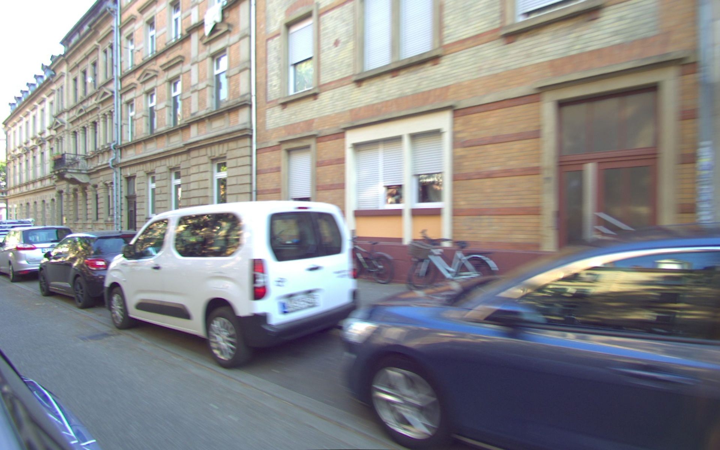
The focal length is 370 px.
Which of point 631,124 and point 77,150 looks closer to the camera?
point 631,124

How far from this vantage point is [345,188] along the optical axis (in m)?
9.79

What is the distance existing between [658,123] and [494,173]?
8.55 feet

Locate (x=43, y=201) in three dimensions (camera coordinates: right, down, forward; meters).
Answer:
(-25.19, -1.73, 30.32)

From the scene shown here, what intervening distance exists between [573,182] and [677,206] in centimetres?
150

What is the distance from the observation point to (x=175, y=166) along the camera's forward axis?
52.4ft

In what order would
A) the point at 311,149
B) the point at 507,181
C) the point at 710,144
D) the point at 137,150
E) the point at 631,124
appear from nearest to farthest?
the point at 710,144
the point at 631,124
the point at 507,181
the point at 311,149
the point at 137,150

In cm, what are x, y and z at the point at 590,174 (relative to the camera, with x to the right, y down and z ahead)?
(414, -84, 656)

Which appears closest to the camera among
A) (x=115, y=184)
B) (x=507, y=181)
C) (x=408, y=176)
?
(x=507, y=181)

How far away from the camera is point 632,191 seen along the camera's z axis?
20.4 feet

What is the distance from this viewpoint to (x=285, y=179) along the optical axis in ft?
37.4

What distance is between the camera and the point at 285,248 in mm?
3977

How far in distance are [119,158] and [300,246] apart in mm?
19830

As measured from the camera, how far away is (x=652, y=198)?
19.9ft

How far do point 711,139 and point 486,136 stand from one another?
331 cm

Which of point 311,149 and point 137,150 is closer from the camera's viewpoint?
point 311,149

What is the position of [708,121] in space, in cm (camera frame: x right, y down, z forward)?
(516, -145, 545)

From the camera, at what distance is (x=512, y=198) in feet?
23.6

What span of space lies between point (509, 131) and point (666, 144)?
2.41 m

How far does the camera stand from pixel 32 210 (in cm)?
3256

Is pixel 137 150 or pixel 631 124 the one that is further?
pixel 137 150

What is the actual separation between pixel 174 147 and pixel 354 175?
9.75 metres

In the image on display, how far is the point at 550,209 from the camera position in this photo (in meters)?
6.78
